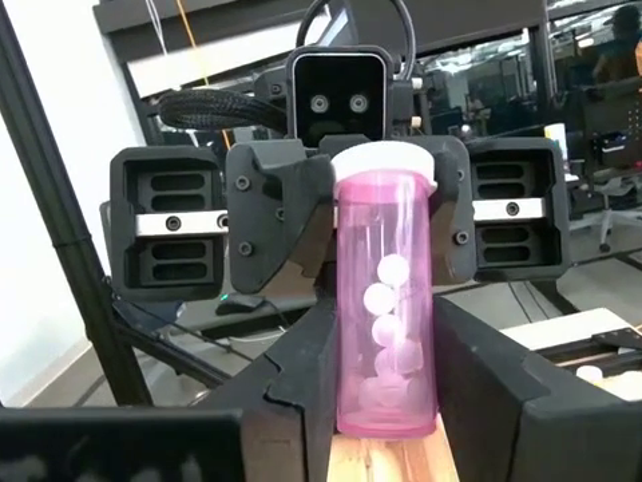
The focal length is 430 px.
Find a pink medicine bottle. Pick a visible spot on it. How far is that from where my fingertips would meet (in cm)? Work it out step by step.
Where the fingertips would meet: pixel (387, 314), depth: about 10.9 cm
Pink medicine bottle: pixel (383, 169), depth: about 10.0 cm
Ahead = object depth - fingertip depth = 10.0 - 10.9 = -0.9 cm
Right of the fingertips: about -0.2 cm
Down from the fingertips: about -3.5 cm
Distance = sqrt(ahead^2 + right^2 + down^2) = sqrt((-0.9)^2 + (-0.2)^2 + (-3.5)^2) = 3.6 cm
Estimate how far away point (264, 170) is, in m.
0.161
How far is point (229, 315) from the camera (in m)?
0.971
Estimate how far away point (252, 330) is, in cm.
96.4
